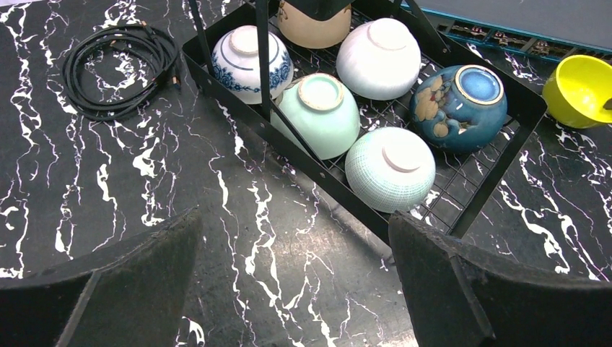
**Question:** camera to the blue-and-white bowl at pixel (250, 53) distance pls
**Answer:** It's roughly 0.387 m from the lens.

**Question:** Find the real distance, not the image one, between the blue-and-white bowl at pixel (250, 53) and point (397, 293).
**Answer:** About 0.340 m apart.

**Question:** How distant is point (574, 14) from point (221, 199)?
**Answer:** Roughly 0.637 m in a straight line.

